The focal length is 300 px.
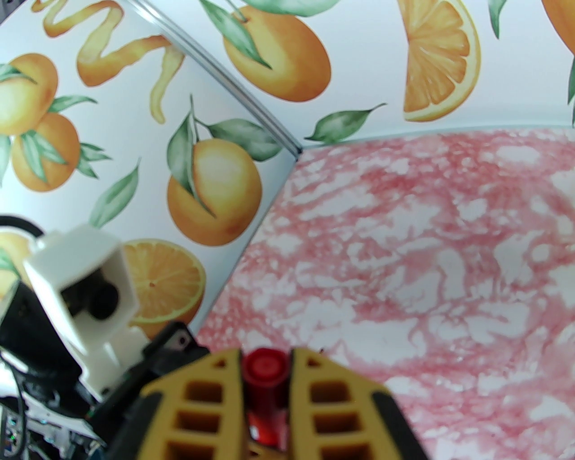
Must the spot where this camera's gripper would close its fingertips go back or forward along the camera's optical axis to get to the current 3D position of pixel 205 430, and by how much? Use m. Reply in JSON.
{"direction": "back", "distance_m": 0.031}

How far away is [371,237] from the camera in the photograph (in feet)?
1.584

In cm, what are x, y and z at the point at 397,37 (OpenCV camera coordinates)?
(21.3, -30.0, 39.7)

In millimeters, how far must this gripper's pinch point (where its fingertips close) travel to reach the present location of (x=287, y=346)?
414

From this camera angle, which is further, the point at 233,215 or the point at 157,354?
the point at 233,215

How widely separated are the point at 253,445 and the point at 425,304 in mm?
332

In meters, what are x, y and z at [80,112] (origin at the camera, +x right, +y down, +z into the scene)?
(-0.436, -0.241, 0.548)

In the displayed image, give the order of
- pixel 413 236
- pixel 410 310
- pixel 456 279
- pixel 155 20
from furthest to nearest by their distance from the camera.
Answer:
pixel 155 20 → pixel 413 236 → pixel 410 310 → pixel 456 279

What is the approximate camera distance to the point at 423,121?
52.5 cm

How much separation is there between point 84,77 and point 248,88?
1.430 feet

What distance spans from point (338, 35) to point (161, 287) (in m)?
0.689

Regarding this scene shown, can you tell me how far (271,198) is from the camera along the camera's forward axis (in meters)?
0.868

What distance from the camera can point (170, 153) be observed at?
69.1 centimetres

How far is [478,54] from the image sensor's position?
321mm

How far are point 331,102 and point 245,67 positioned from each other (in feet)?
0.758

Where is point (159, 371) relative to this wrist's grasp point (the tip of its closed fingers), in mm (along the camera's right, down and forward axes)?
(-58, 29, 39)

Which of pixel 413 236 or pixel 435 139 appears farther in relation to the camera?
pixel 435 139

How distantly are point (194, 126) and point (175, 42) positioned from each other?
0.240m

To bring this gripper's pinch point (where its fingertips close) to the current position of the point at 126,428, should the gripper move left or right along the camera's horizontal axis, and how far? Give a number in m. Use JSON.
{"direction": "left", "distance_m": 0.032}

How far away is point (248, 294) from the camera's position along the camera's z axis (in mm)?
623

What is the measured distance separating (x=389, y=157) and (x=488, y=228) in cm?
27.7

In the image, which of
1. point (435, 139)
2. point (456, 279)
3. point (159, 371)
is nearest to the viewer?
point (159, 371)

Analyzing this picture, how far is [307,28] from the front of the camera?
481mm

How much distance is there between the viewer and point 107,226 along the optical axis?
0.617 meters

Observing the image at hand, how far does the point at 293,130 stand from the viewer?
0.824 meters

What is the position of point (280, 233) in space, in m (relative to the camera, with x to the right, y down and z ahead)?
(0.024, 0.036, 0.670)
